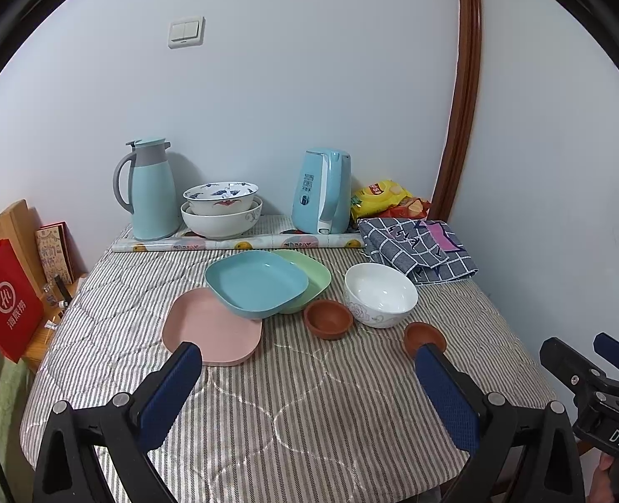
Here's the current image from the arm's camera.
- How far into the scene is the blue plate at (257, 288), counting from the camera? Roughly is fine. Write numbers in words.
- Thirty-nine centimetres
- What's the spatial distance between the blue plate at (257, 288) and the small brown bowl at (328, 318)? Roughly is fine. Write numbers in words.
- Twelve centimetres
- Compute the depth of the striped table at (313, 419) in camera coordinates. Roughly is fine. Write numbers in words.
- Twenty-five centimetres
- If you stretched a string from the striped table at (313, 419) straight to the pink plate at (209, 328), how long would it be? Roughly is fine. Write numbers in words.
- Twenty centimetres
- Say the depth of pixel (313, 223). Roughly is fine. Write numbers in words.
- Sixty centimetres
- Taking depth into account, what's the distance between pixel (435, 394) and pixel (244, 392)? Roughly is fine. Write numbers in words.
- Twenty-six centimetres
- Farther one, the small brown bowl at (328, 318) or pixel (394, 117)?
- Pixel (394, 117)
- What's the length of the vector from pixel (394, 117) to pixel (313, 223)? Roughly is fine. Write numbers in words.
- Forty-one centimetres
